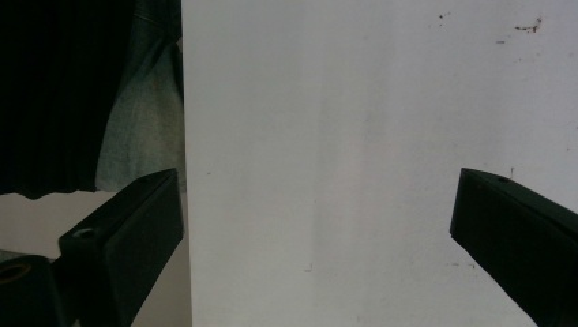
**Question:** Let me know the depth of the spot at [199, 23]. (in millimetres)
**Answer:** The camera is 226 millimetres from the spot at [199, 23].

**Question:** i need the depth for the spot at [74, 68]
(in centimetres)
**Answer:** It's roughly 32.0 centimetres from the lens.

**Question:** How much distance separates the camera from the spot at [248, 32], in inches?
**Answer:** Estimated at 8.7 inches.

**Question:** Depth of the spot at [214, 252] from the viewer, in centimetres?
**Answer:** 24.4 centimetres or so.

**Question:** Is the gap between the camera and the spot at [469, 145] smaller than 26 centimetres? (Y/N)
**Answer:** Y

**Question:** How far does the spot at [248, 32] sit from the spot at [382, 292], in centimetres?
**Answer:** Just about 22.0 centimetres.

